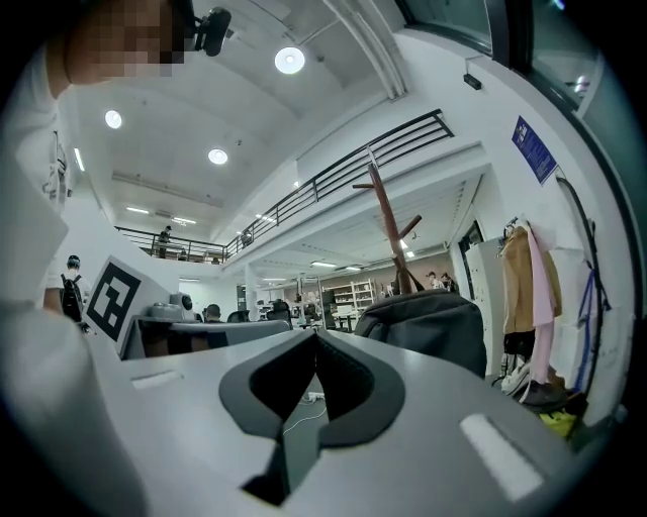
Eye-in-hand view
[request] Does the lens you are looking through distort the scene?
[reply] Yes, it is a fisheye view with curved lines and dark corners.
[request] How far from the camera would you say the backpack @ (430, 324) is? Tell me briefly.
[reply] Maybe 0.9 feet.
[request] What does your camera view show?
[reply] It shows a wide fisheye view of a bright, high-ceilinged workspace with a pale table and dark gripper jaws in front, a railed upper level, a wooden coat stand, hanging clothes and a few people in the background.
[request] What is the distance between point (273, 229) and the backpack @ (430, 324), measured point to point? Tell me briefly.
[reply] It comes to 11.7 feet.
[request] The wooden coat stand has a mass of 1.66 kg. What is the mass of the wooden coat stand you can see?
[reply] The wooden coat stand has a mass of 1.66 kg.
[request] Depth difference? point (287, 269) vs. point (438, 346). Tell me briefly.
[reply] Close to 18.7 feet.
